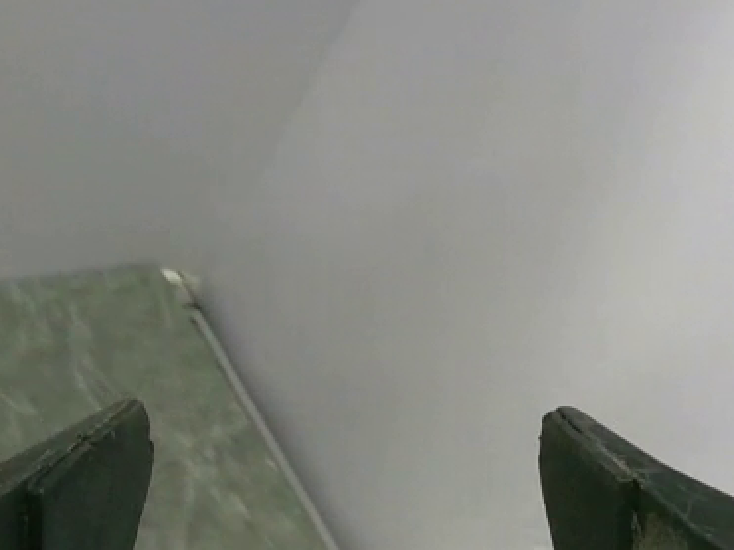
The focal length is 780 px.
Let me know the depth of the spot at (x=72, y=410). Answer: About 28.3 in from the camera.
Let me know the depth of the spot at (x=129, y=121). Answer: About 26.9 in from the camera.
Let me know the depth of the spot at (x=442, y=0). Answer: About 25.4 in from the camera.
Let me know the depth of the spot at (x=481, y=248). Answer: About 25.3 in from the camera.
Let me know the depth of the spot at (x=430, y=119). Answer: About 26.2 in from the camera.
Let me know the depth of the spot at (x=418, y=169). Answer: About 26.8 in from the camera.
